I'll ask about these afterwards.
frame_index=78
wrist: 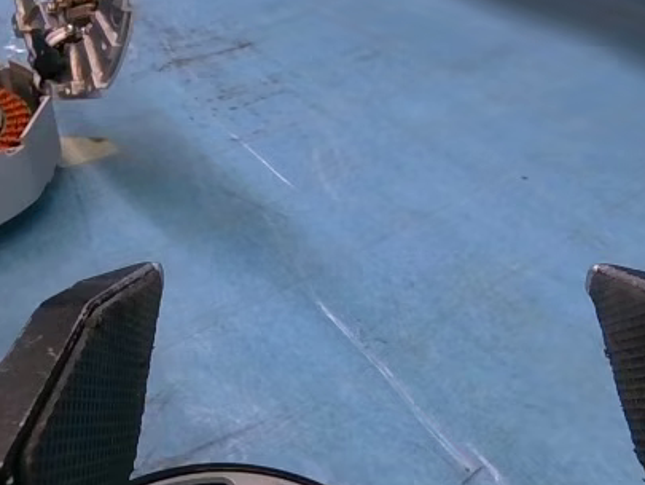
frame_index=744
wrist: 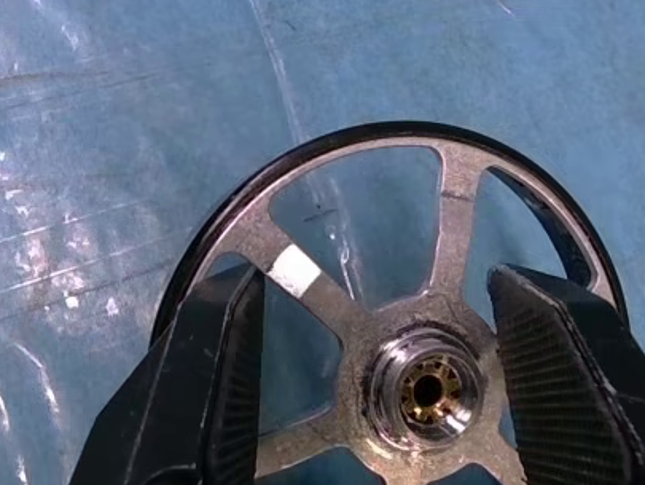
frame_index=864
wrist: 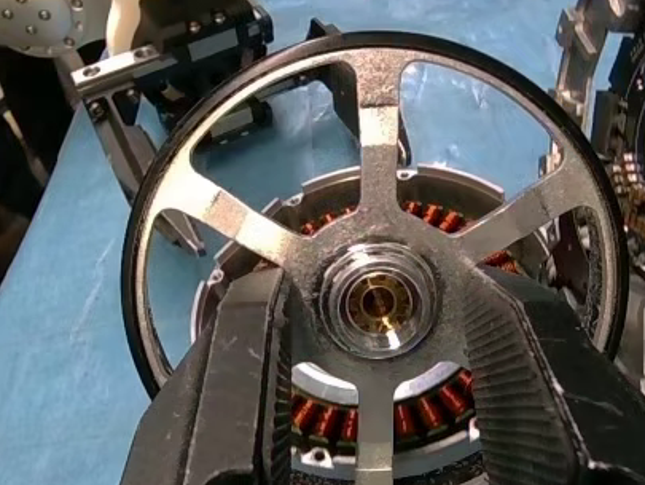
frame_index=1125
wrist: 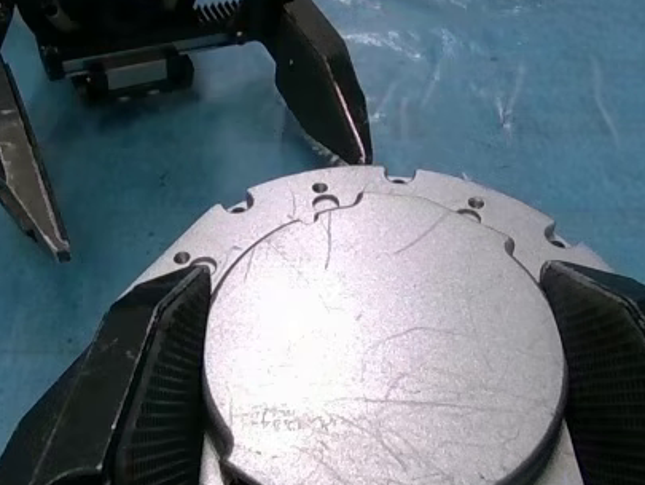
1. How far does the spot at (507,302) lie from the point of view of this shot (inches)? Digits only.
3.7
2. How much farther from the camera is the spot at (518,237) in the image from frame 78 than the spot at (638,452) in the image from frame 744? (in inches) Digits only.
6.5
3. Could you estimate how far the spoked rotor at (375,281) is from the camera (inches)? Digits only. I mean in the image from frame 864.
3.8
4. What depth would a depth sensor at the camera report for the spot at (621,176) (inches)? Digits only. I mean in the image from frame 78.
10.5
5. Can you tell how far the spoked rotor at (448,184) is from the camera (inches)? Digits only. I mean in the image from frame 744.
4.2
